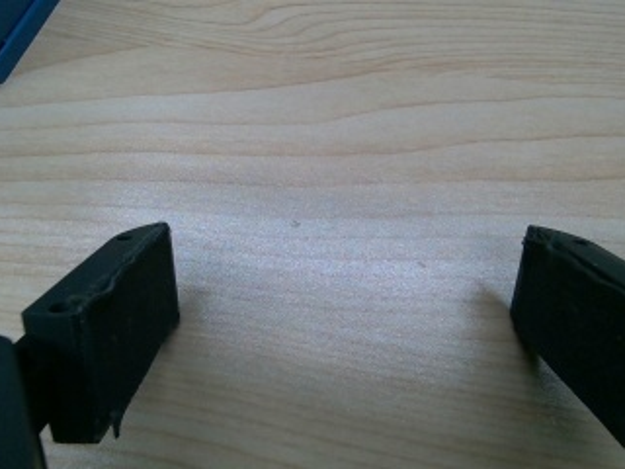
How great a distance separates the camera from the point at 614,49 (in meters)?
0.145

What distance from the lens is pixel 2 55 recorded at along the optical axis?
5.19 inches

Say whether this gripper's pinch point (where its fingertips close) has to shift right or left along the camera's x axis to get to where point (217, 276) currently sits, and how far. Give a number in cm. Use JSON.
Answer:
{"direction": "left", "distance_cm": 3.2}

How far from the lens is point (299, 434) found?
89 millimetres

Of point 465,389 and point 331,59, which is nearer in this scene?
point 465,389

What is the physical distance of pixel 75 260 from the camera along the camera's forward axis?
0.350ft

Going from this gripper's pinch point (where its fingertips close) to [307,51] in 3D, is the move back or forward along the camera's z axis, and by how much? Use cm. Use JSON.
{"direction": "forward", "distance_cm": 2.9}

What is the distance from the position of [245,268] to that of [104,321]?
4.5cm

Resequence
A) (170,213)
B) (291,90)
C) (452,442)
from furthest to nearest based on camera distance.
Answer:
(291,90)
(170,213)
(452,442)

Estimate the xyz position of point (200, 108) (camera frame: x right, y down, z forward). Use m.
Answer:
(-0.034, -0.039, 0.130)

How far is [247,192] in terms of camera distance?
0.116 metres

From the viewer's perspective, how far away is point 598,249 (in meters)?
0.077

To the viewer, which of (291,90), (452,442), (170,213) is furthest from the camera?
(291,90)

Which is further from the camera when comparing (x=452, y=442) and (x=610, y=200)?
(x=610, y=200)

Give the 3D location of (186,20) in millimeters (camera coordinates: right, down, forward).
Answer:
(-44, -75, 148)

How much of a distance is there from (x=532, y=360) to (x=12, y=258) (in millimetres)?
129

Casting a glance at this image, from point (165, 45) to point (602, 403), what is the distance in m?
0.152

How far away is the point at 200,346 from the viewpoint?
0.098 metres

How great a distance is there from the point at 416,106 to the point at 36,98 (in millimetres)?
118

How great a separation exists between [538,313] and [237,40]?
0.406 ft

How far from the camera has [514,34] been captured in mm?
148

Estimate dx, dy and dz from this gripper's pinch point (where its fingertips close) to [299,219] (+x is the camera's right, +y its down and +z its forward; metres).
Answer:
(-0.011, -0.010, 0.000)

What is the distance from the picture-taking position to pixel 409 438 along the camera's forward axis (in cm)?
8.9

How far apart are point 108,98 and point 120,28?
0.108 feet

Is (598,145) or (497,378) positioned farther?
(598,145)

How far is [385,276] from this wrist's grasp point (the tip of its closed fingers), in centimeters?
1.3

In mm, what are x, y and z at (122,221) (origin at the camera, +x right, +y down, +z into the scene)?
(-50, -3, 112)
